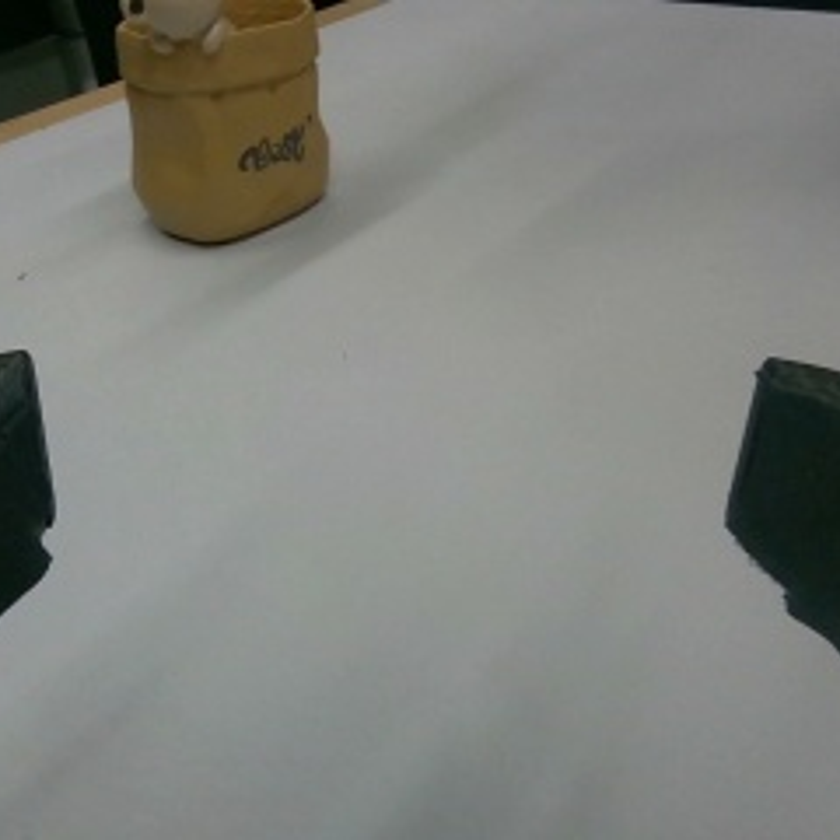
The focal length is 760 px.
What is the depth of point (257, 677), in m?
0.16
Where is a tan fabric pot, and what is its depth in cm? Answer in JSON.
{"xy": [229, 166], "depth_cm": 29.2}
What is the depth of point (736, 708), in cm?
15.0
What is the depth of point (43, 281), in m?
0.30
